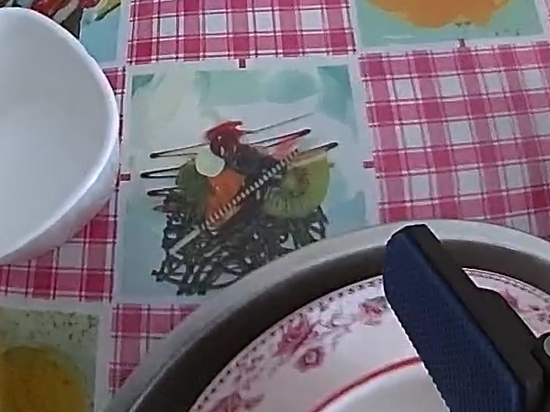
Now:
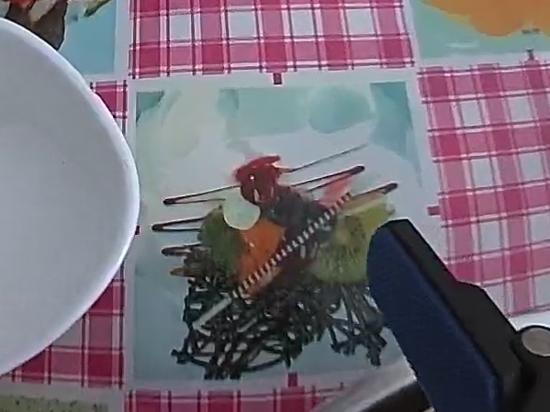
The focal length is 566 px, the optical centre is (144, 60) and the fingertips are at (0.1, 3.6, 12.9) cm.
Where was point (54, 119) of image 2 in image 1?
[65, 89]
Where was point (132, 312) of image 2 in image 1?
[122, 240]
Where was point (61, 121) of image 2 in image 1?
[71, 90]
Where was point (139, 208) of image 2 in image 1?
[128, 160]
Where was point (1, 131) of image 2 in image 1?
[25, 99]
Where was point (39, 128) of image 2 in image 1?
[55, 97]
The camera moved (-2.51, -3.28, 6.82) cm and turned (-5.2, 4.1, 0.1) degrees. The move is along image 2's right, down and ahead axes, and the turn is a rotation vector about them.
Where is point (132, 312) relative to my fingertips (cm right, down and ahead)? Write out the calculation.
In image 1: (122, 240)
Lens distortion: too large to triangulate
Depth by eye: about 19.9 cm
Right of the camera: about -0.4 cm
Down from the camera: about 9.6 cm
Offset = (right, down, depth) - fingertips = (-0.4, 9.6, 19.9) - (0.1, 3.6, 12.9) = (-0.5, 6.0, 7.0) cm
If I closed now, would that point be between the fingertips? no
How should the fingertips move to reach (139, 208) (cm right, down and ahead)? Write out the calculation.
In image 1: (128, 160)
Lens distortion: small
With the camera's turn undone = (128, 160) rotated by (5.2, -4.1, -0.1) degrees = (88, 108)
Parallax in y = 108 - 208 = -100 px
Pixels from centre = 108 - 60 = 48 px
Depth = (focal length * move down - pixels from centre * move ahead) / parallax = (566 * (-3.28) - 48 * 6.82) / (-100) = (-1856.48 - 327.36) / (-100) = -2183.84 / (-100) = 21.8 cm
Right of the camera: about -0.2 cm
Down from the camera: about 5.9 cm
Offset = (right, down, depth) - fingertips = (-0.2, 5.9, 21.8) - (0.1, 3.6, 12.9) = (-0.3, 2.3, 8.9) cm
If I closed now, would that point be between the fingertips? no
